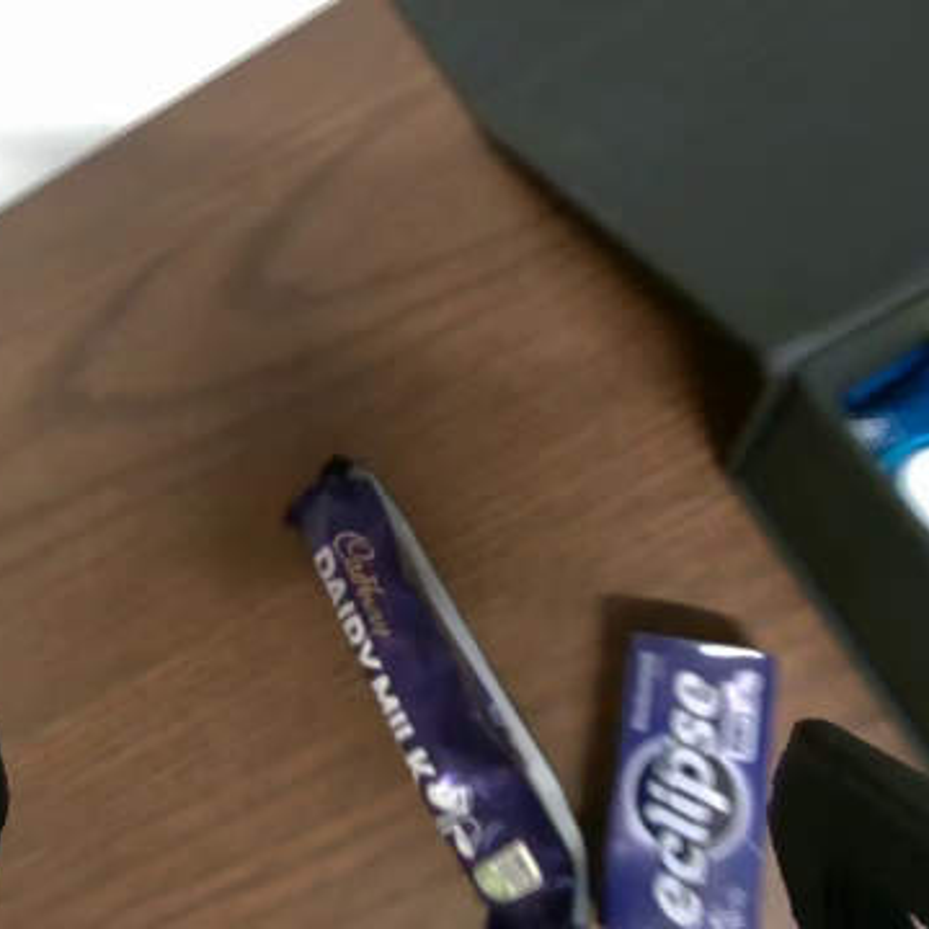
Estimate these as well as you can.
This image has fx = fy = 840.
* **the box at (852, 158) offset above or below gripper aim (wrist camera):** Up 51 mm.
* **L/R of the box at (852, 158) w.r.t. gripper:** Right.
